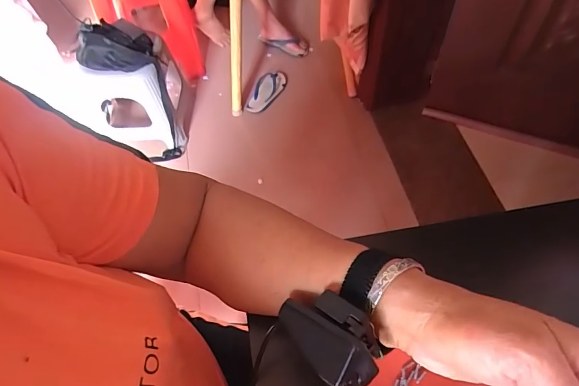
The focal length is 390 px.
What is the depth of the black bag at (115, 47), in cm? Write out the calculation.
Edge pixels: (75, 50), (155, 54)
Physical span ≈ 24.2 cm
Span in the image = √((155 − 75)² + (54 − 50)²) = 80 px
Depth = focal length × physical span ÷ span in the image = 390 × 24.2 ÷ 80 = 118.0 cm
